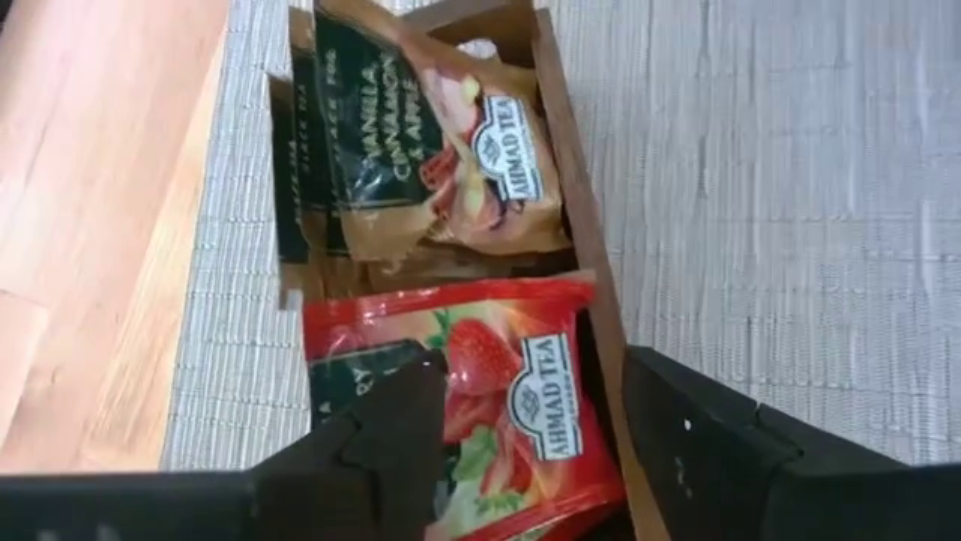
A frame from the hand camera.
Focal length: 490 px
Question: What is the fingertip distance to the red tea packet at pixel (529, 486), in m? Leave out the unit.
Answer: 0.031

